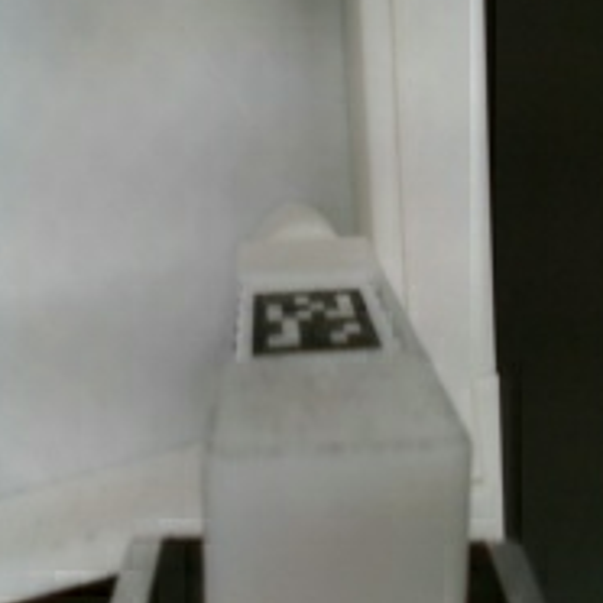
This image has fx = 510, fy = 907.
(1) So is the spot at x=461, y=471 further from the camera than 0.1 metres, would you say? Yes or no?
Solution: no
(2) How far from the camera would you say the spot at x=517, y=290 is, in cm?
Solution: 15.1 centimetres
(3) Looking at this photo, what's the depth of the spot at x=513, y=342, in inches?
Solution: 6.0 inches
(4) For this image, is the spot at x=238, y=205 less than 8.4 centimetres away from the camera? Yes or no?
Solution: no
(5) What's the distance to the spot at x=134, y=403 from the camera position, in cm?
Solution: 14.7 centimetres
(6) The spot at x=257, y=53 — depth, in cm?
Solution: 13.7 centimetres
